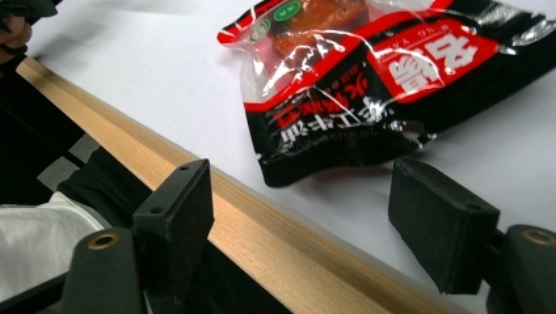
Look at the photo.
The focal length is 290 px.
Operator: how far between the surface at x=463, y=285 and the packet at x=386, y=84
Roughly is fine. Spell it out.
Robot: seven centimetres
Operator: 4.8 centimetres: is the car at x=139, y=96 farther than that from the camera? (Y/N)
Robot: not in this picture
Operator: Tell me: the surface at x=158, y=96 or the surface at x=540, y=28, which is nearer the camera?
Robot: the surface at x=540, y=28
